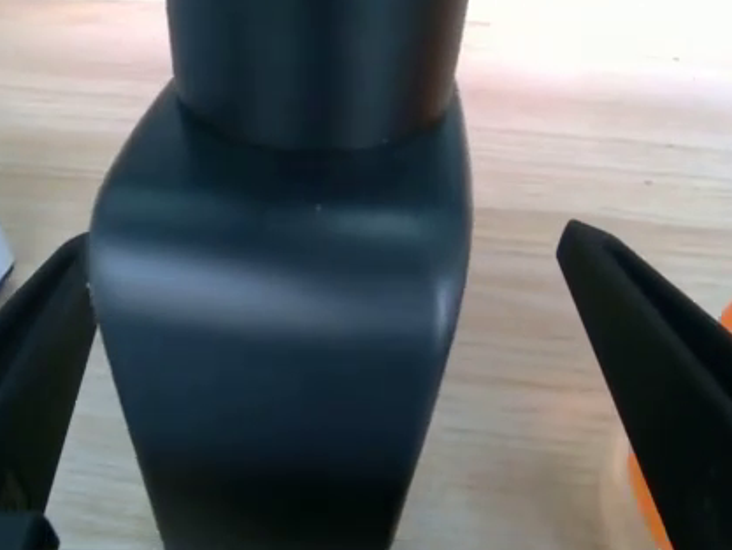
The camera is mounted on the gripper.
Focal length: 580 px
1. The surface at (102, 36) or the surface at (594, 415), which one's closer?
The surface at (594, 415)
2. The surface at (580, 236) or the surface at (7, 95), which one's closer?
The surface at (580, 236)
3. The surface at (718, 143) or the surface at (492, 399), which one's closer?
The surface at (492, 399)
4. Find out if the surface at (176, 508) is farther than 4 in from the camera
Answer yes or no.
No
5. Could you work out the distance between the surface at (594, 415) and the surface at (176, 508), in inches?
5.0 in
